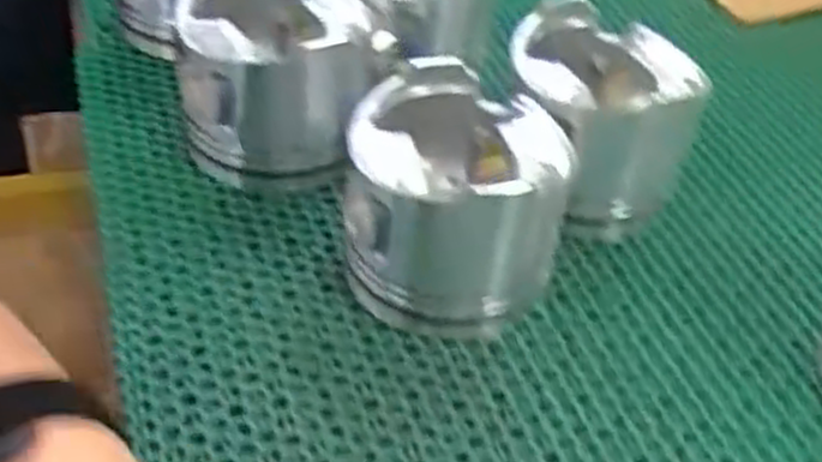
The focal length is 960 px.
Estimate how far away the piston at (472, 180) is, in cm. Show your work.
Edge pixels: (456, 59), (456, 338)
True size ≈ 14.7 cm
Size in the image = 338 − 59 = 279 px
Distance = focal length × true size ÷ size in the image = 960 × 14.7 ÷ 279 = 50.6 cm
